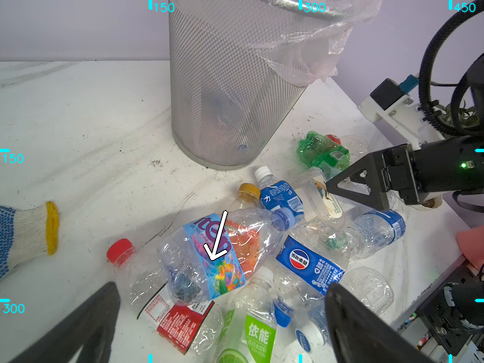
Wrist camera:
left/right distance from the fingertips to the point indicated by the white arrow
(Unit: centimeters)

1.2cm to the left

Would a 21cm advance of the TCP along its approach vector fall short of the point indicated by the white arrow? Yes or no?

no

